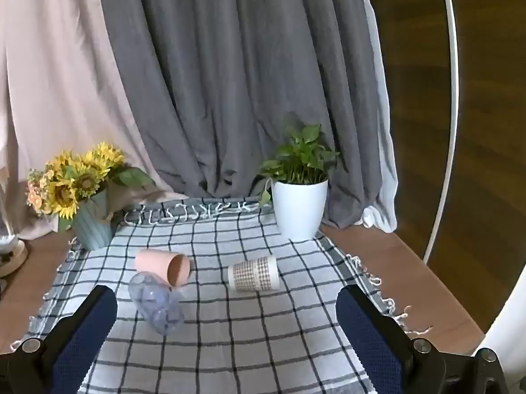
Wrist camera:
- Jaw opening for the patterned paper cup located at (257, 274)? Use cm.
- 5.8 centimetres
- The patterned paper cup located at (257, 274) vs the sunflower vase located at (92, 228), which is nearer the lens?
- The patterned paper cup
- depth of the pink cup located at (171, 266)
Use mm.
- 553 millimetres
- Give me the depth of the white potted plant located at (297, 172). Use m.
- 0.623 metres
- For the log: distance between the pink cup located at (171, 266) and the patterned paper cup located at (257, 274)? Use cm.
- 18.1 centimetres
